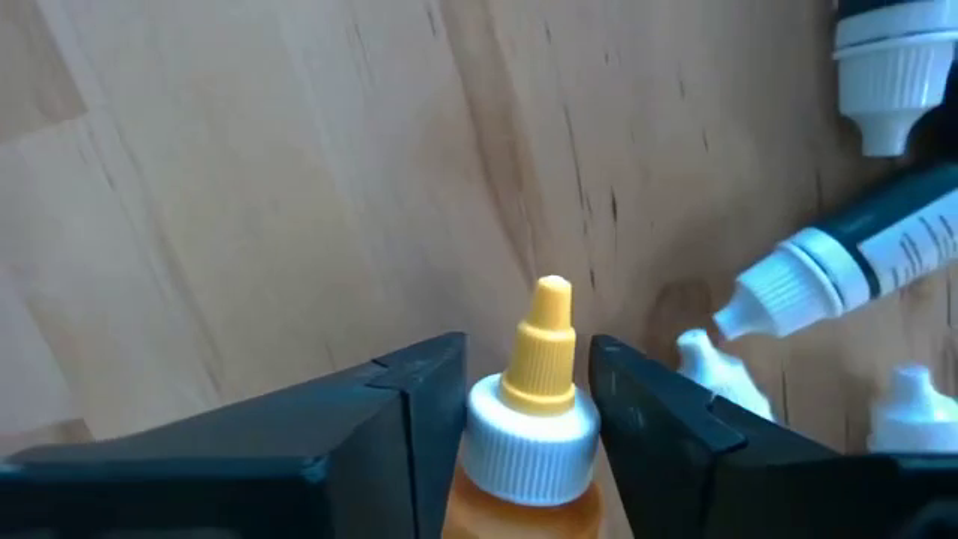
### Quick check: width of the yellow cap?
1.1 cm

### What's the end-to-end length of the yellow cap?
2.5 cm

### camera to the yellow cap distance pls
a. 5.9 cm
b. 9.2 cm
b.

### What's the distance between the yellow cap at pixel (536,390) and the small bottle at pixel (524,494)?
1.9 cm

